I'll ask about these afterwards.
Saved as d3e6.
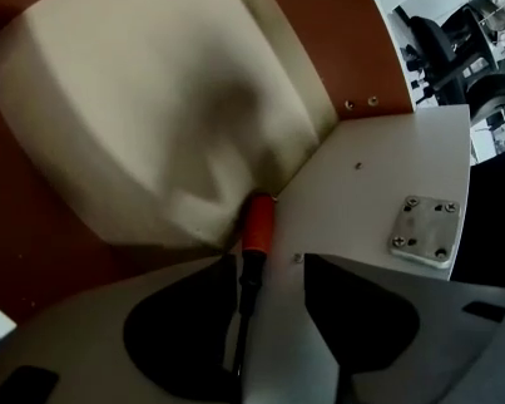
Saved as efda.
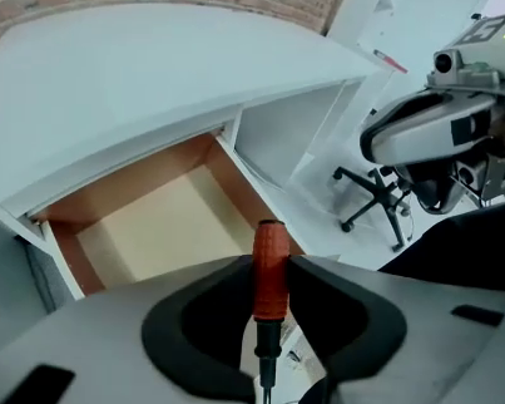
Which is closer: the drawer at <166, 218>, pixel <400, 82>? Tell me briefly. the drawer at <166, 218>
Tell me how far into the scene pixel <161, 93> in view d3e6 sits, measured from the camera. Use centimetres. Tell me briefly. Close to 13.9 cm.
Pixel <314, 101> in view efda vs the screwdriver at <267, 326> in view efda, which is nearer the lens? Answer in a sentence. The screwdriver at <267, 326> in view efda is the nearer one.
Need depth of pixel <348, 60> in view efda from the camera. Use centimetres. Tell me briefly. Looks like 50.1 cm.
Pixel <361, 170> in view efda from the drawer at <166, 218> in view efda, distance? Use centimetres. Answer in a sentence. It's about 151.4 cm.
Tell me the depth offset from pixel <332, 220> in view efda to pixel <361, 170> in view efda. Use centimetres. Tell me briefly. About 27.5 cm further away.
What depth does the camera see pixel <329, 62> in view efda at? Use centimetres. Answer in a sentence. The depth is 37.0 cm.
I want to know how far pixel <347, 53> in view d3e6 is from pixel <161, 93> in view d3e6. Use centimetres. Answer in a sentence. I get 18.4 cm.
